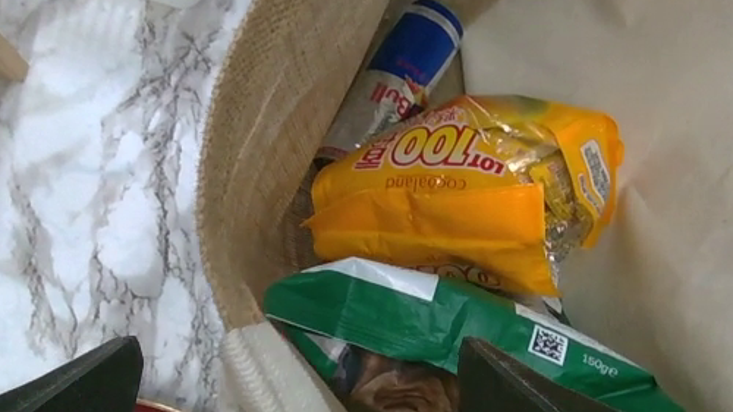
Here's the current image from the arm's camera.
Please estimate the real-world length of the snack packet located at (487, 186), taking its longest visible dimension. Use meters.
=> 0.171 m.
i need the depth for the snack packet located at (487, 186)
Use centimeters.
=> 27.3 cm.
